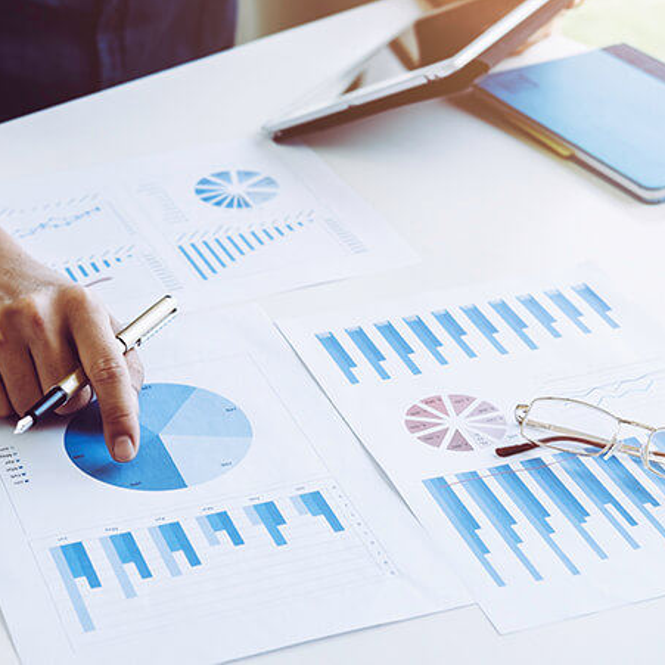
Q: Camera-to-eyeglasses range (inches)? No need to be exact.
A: About 34 in.
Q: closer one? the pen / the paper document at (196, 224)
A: The pen.
